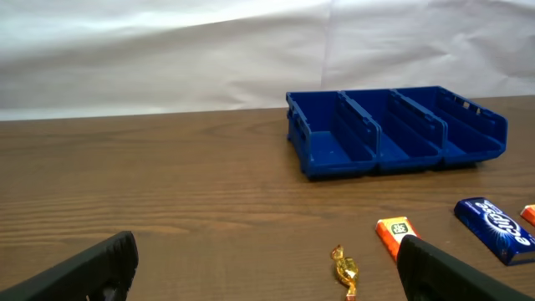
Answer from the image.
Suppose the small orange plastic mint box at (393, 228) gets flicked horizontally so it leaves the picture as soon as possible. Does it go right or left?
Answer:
right
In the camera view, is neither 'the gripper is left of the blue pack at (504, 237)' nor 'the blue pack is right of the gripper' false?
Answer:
yes
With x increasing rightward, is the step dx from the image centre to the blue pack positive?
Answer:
yes
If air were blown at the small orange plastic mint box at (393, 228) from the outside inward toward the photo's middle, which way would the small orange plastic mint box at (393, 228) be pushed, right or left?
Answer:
left
